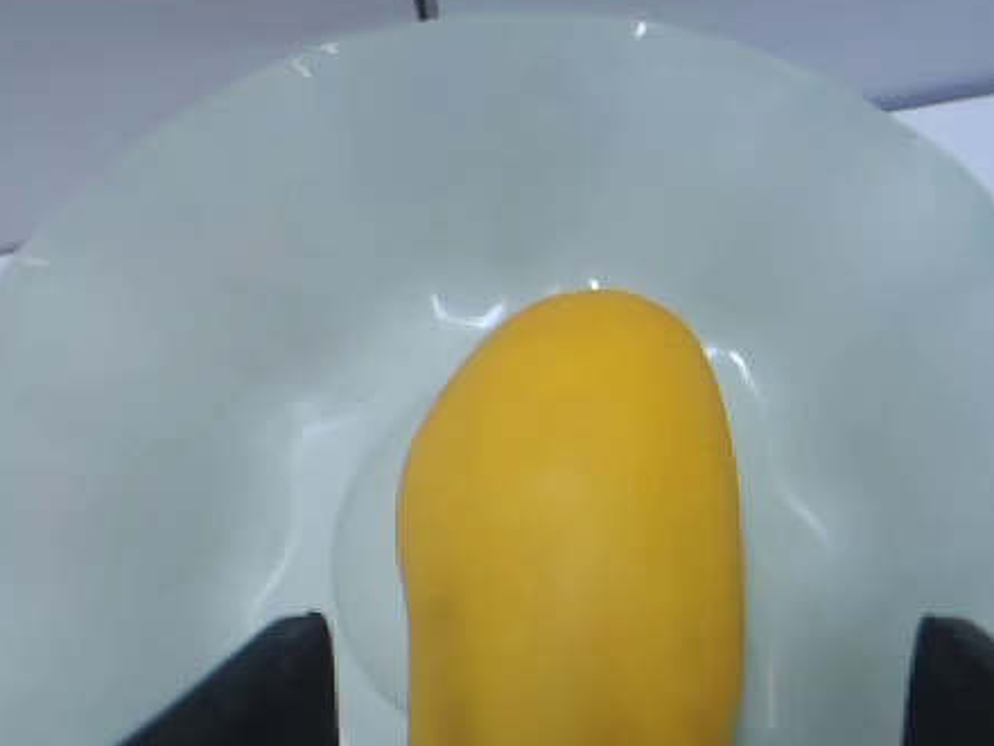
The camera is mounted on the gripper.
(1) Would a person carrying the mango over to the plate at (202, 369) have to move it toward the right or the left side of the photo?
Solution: left
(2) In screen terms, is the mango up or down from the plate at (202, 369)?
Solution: down
